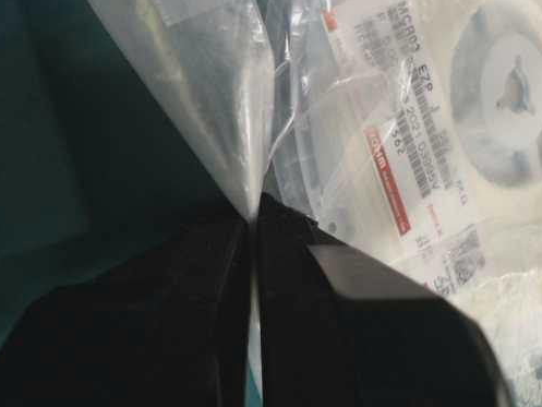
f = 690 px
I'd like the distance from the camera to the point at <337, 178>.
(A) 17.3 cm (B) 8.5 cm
(A) 17.3 cm
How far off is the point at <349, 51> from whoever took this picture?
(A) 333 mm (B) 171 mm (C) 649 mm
(B) 171 mm
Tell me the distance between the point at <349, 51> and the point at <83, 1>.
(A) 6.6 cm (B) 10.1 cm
(A) 6.6 cm
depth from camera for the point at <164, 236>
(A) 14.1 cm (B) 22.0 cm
(A) 14.1 cm
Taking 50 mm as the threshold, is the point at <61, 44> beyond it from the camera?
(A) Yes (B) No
(A) Yes
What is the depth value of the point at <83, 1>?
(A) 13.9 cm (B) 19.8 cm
(A) 13.9 cm
